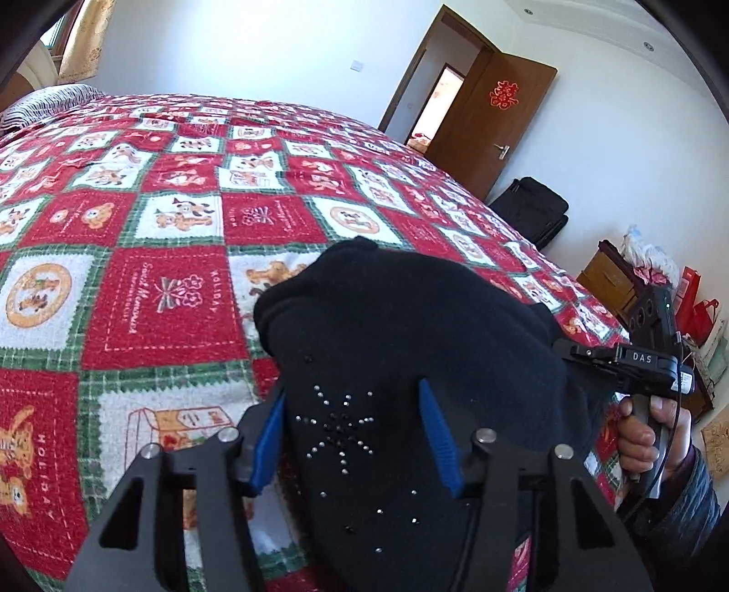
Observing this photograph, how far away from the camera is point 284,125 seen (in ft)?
1.879

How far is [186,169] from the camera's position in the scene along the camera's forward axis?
0.248 metres

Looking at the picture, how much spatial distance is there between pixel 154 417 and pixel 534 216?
237.2cm

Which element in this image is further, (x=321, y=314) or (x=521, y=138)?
(x=521, y=138)

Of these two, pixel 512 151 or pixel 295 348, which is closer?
pixel 295 348

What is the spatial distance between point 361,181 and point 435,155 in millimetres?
2795

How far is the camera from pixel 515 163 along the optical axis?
6.340 feet

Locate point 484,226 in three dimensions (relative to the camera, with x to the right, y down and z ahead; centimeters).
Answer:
(27.5, -18.1, 53.1)

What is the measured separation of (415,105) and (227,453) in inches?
184.20

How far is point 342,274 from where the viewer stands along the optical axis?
0.139 meters

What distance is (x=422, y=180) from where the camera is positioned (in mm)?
612

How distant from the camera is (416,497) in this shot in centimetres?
8.7

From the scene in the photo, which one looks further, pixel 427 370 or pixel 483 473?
pixel 427 370

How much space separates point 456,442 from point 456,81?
5084mm

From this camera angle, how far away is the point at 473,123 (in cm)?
211.1

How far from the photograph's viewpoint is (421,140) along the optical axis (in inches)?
152.70

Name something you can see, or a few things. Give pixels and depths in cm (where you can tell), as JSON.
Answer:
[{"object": "open brown door", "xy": [492, 114], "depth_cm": 189.5}, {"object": "black suitcase", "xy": [533, 210], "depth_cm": 178.1}, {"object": "wooden cabinet", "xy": [606, 278]}]

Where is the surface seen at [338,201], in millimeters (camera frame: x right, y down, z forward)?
(-19, -122, 296)
